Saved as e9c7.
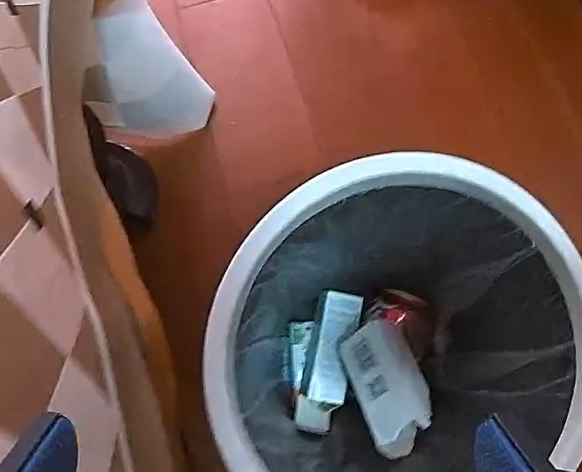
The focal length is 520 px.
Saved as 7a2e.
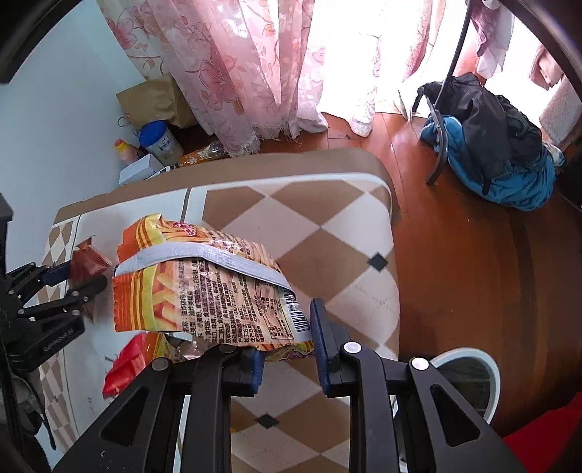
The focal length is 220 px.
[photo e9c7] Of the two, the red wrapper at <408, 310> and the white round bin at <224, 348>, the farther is the red wrapper.
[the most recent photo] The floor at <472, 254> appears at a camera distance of 542 millimetres.
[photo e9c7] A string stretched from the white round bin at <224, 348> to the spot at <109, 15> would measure 288 millimetres.
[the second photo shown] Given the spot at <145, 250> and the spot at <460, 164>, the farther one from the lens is the spot at <460, 164>.
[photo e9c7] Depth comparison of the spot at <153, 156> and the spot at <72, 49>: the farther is the spot at <153, 156>.
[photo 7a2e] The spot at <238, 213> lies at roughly 184 millimetres from the camera.
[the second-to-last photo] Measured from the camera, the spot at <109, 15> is 379 millimetres away.
